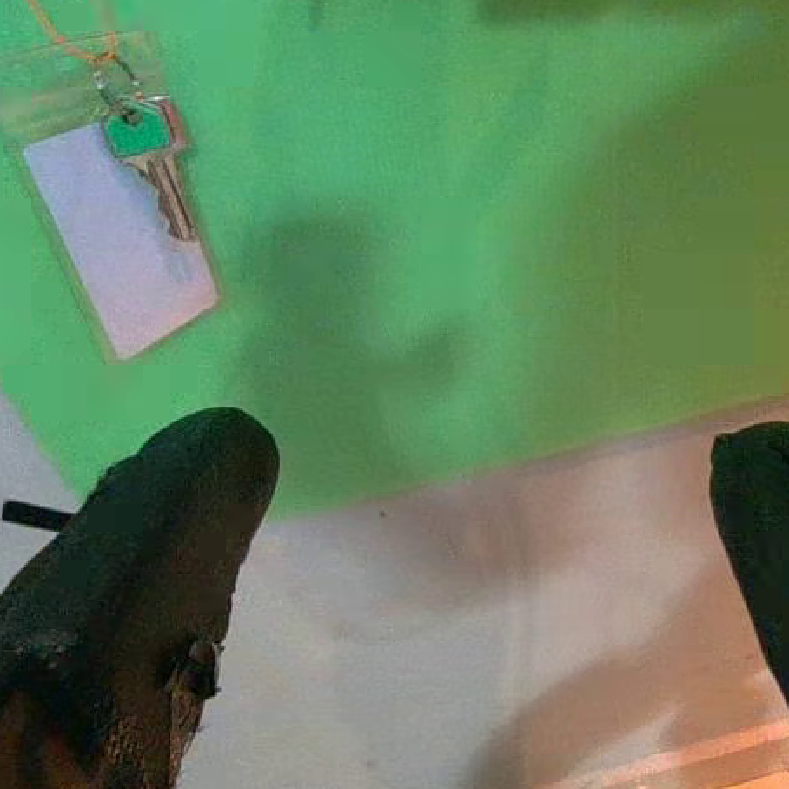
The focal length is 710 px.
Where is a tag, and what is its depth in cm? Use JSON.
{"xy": [148, 280], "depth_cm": 25.2}
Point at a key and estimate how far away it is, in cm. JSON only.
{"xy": [145, 141], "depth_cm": 23.1}
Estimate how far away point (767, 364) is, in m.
0.39
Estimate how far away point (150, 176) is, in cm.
24.0
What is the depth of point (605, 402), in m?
0.38
